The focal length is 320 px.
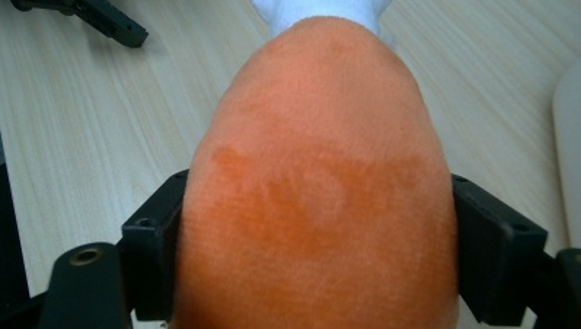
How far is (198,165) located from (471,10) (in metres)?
0.255

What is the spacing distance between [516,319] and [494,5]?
0.822 feet

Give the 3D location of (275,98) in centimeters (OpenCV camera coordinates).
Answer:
(-0.3, -1.5, 7.0)

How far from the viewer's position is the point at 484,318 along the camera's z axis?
71 millimetres

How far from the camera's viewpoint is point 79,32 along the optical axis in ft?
0.785

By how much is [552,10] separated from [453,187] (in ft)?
0.792

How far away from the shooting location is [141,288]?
6.8cm

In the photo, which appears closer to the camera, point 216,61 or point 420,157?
point 420,157

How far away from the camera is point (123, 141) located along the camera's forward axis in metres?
0.201

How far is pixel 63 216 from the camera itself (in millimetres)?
183

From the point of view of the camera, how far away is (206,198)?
6.6cm

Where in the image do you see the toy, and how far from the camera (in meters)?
[318, 134], 0.066 meters

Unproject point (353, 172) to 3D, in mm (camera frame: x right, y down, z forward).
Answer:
(13, 2, 64)

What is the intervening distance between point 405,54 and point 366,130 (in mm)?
182

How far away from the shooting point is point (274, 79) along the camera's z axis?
0.072m

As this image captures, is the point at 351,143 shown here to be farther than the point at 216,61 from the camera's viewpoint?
No

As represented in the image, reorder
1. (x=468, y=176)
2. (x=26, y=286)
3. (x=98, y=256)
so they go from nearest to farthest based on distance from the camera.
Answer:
(x=98, y=256) → (x=468, y=176) → (x=26, y=286)

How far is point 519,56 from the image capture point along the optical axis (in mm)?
220
